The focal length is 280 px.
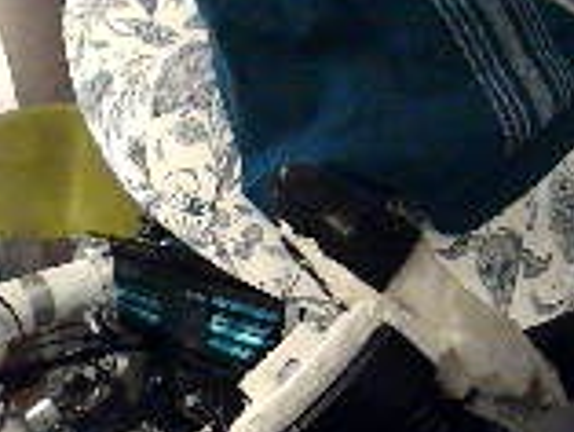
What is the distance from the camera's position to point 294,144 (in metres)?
0.219

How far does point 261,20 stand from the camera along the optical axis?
181 mm

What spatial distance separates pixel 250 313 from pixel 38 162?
2.800ft

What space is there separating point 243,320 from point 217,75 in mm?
307

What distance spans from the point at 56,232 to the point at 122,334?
573mm

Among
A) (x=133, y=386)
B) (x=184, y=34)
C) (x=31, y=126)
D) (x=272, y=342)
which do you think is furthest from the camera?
(x=31, y=126)

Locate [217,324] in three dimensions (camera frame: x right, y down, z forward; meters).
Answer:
(-0.095, 0.160, 0.388)

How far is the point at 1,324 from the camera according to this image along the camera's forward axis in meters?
0.212

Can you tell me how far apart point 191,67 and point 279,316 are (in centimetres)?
31.9

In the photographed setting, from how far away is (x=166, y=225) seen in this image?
318 mm

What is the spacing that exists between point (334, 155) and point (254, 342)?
29.4 cm

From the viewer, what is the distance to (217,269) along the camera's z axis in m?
0.376

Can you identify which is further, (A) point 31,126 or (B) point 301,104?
(A) point 31,126

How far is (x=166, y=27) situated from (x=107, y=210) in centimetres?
81.2

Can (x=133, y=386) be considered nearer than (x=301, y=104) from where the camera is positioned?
No

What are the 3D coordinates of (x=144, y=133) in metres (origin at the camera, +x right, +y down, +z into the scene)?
(-0.168, -0.109, 0.312)

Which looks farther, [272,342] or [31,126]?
[31,126]

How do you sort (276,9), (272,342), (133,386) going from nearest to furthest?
1. (276,9)
2. (272,342)
3. (133,386)

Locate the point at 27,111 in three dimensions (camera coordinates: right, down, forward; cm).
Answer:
(-74.9, -37.0, 58.6)

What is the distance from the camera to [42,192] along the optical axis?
2.228ft

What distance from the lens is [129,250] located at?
16.42 inches

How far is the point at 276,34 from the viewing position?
186 millimetres

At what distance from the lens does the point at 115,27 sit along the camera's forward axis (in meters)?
0.303
